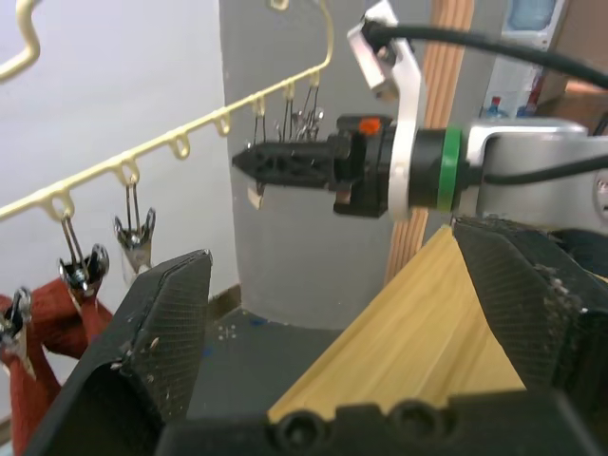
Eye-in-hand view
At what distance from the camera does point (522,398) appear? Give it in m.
0.054 m
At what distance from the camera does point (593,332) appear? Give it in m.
0.060 m
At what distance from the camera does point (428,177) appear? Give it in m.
0.198 m
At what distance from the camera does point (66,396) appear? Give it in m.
0.061 m
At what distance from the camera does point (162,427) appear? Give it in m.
0.068 m
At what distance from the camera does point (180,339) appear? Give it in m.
0.079 m
